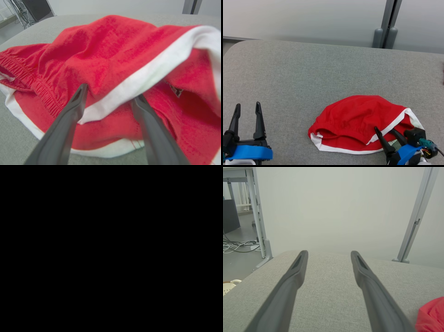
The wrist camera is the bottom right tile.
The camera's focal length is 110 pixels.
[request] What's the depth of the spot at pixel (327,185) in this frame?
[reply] About 63.7 cm.
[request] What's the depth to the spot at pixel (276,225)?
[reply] About 82.7 cm.
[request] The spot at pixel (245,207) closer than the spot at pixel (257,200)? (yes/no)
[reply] No.
